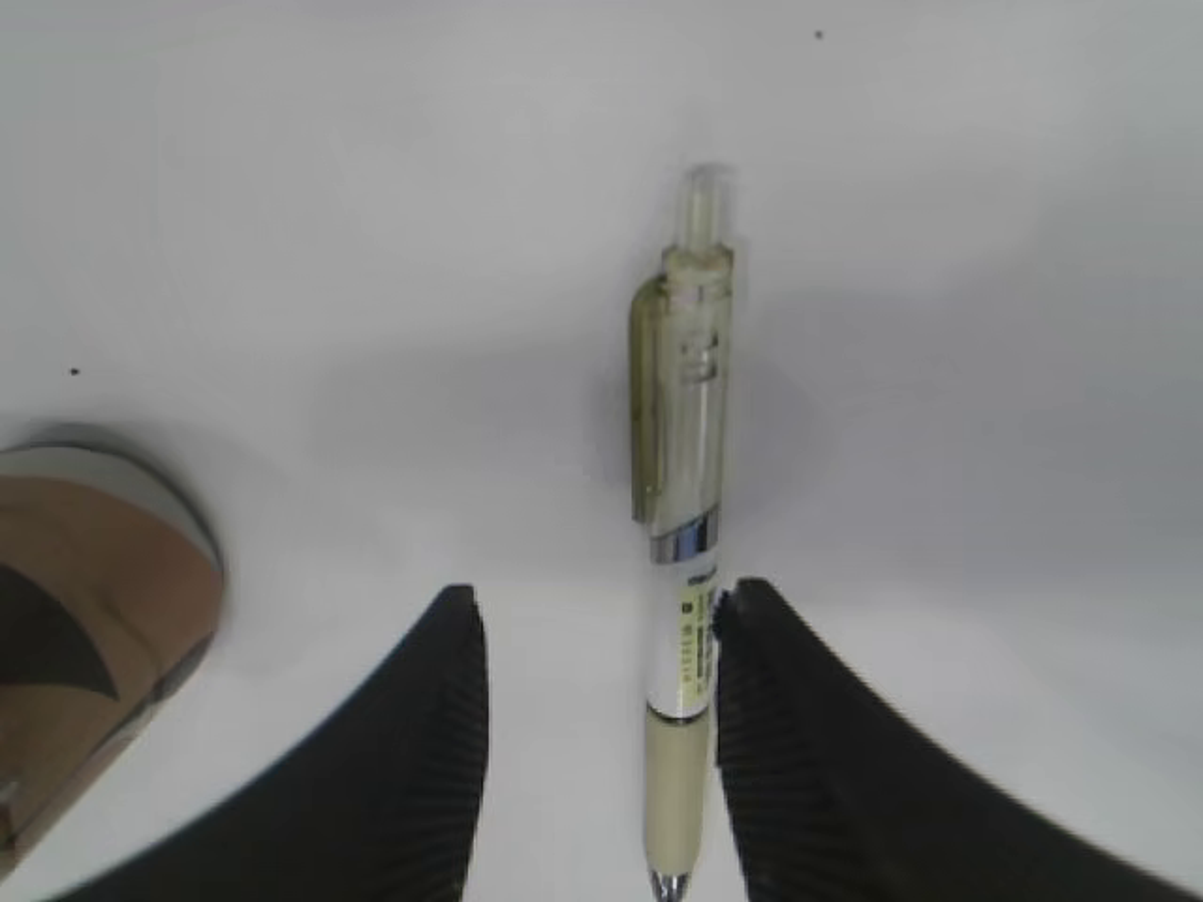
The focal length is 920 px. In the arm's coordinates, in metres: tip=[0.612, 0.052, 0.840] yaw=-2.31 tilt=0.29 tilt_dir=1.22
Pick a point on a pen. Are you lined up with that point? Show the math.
Pen: pixel (683, 305)
Going straight down, the gripper lands at: (647, 468)
Offset right in the image ~ 0.004 m
Offset up in the image ~ 0.028 m
Image right, in the arm's axes = (cos(yaw), sin(yaw)) = (cos(-2.31), sin(-2.31)) = (-0.674, -0.739)
Image up, in the arm's axes = (-sin(yaw), cos(yaw)) = (0.739, -0.674)
Move = offset right * image right + offset up * image up = 0.004 * (-0.674, -0.739) + 0.028 * (0.739, -0.674) = (0.018, -0.022) m
New position = tip + move = (0.612, 0.052) + (0.018, -0.022) = (0.630, 0.030) m
Distance to move = sqrt(0.018**2 + (-0.022)**2) = 0.028 m
Lined up (within 0.02 m)? 0.028 >= 0.02, so no
